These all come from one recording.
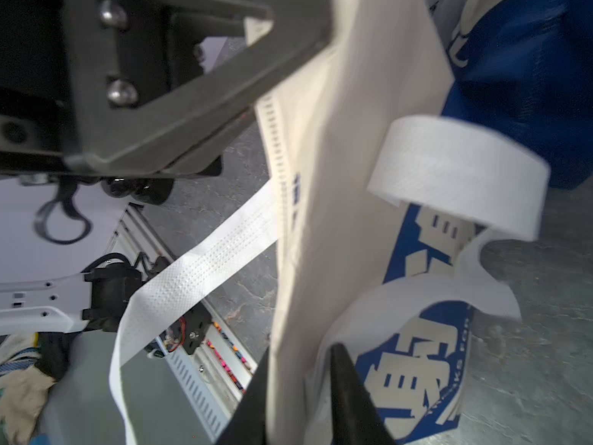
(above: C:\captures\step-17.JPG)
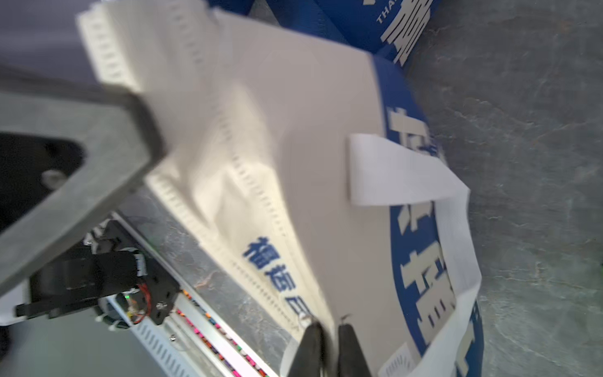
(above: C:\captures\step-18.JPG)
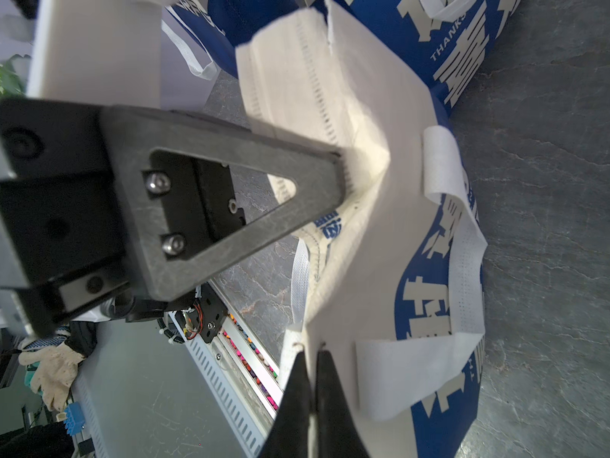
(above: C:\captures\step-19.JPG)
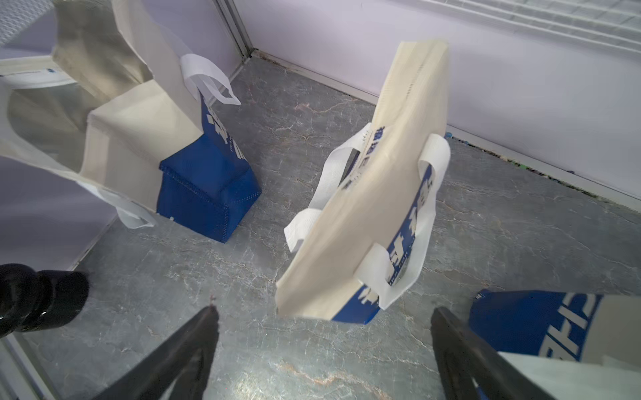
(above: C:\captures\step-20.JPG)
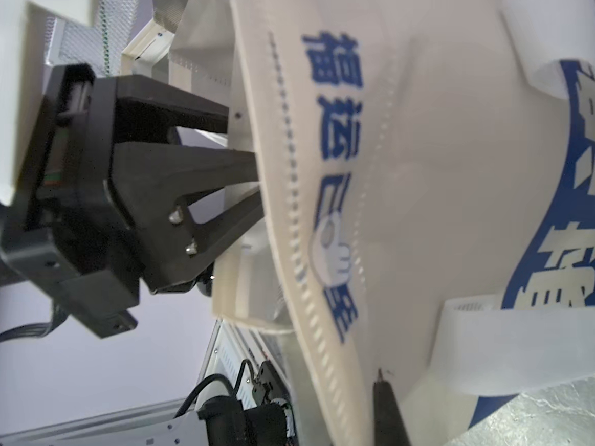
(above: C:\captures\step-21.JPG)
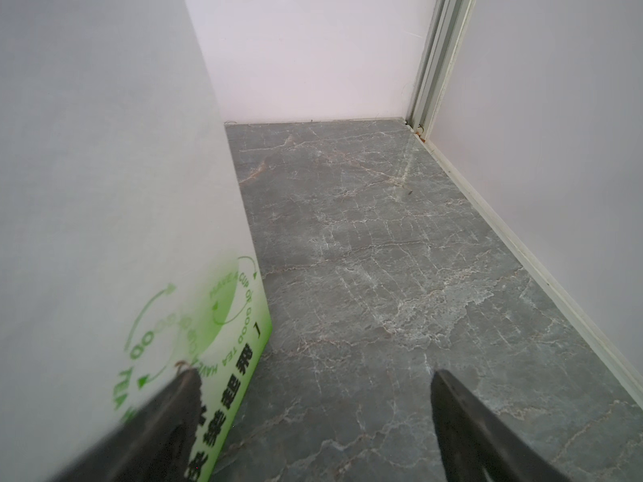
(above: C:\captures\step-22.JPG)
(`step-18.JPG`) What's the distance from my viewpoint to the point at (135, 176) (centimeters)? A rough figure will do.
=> 7 centimeters
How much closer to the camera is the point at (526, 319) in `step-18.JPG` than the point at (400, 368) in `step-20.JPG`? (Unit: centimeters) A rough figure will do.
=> 6 centimeters
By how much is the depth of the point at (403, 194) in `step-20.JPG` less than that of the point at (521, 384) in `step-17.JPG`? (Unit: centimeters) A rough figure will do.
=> 7 centimeters
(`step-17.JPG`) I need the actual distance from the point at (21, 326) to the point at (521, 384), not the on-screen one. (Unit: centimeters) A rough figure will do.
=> 56 centimeters
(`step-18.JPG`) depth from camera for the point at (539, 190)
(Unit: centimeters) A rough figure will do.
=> 26 centimeters
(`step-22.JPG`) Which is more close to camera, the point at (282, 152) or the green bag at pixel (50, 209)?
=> the green bag at pixel (50, 209)
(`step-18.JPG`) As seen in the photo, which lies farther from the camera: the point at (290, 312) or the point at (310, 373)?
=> the point at (290, 312)
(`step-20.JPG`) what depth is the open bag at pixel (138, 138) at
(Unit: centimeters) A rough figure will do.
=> 22 centimeters
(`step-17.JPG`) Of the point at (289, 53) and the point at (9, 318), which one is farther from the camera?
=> the point at (9, 318)
